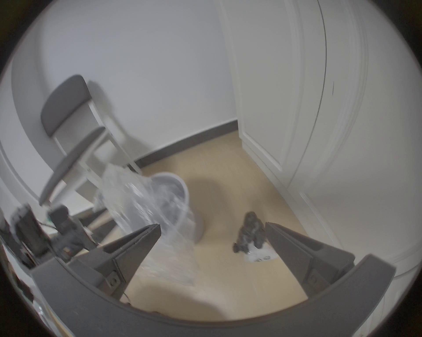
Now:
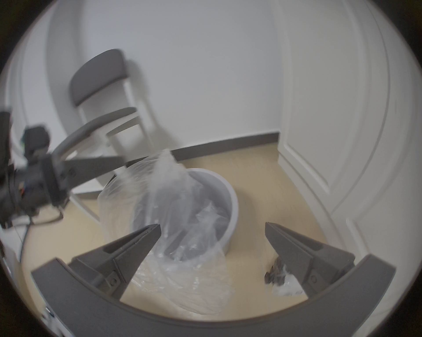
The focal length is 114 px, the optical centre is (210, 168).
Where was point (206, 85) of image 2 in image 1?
[163, 90]
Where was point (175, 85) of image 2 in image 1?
[135, 96]
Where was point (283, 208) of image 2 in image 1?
[248, 188]
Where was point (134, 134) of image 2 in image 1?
[108, 149]
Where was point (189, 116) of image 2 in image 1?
[153, 121]
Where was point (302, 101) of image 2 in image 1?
[246, 93]
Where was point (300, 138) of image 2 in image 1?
[251, 126]
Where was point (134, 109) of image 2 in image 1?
[103, 128]
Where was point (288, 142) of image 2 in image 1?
[244, 129]
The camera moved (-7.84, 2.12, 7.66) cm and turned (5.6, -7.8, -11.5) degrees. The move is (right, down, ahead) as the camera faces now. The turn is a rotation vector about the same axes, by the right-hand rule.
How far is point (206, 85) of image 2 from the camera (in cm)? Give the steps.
Same point in image 1: (163, 90)
Lens distortion: too large to triangulate
Depth by eye ~ 51.3 cm
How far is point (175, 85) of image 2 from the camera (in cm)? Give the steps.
Same point in image 1: (135, 96)
Lens distortion: too large to triangulate
Depth by eye ~ 49.5 cm
